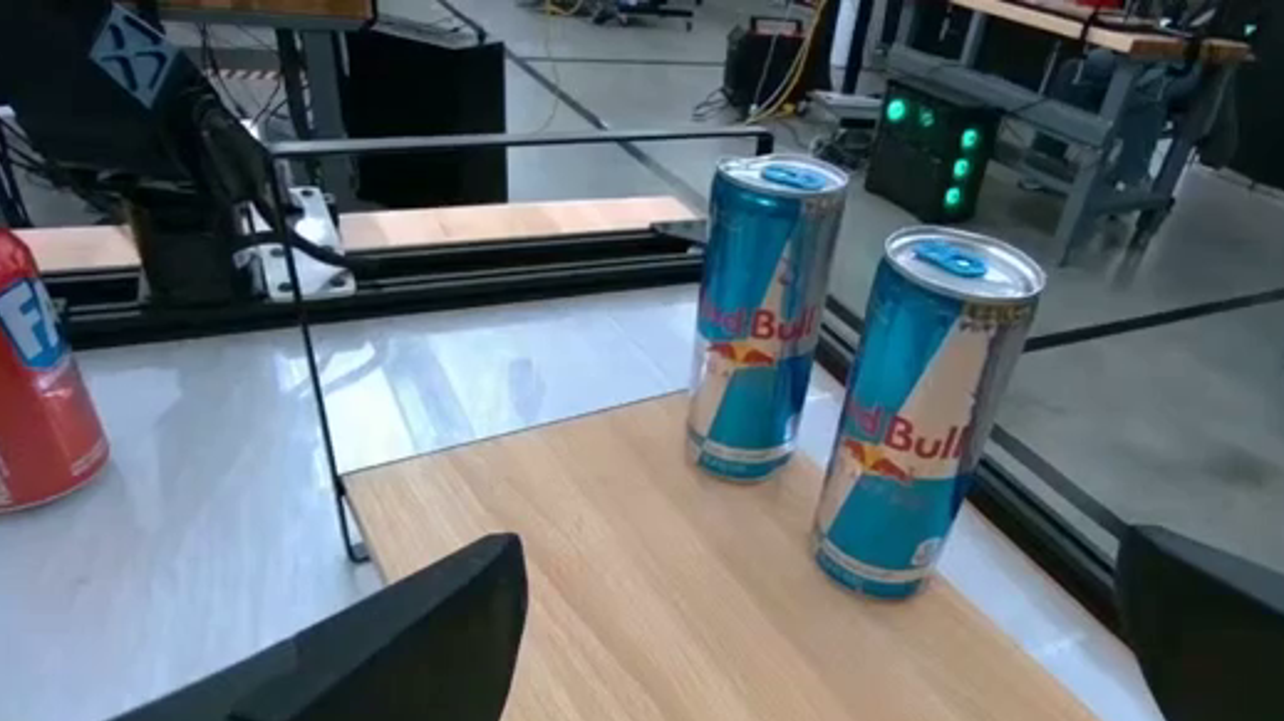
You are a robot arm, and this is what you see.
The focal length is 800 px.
**Question:** If the blue-and-silver can near (958,286) stays put and the red can near (28,429) is nudged sideways toward it, is the red can near (28,429) nudged right or left?
**Answer:** Right

**Question:** To centre the blue-and-silver can near (958,286), which direction would be productive to pan, left or right?
**Answer:** Right

**Question:** Gust hitting the red can near (28,429) on its centre-facing side: would it move right or left in the photo?
**Answer:** Left

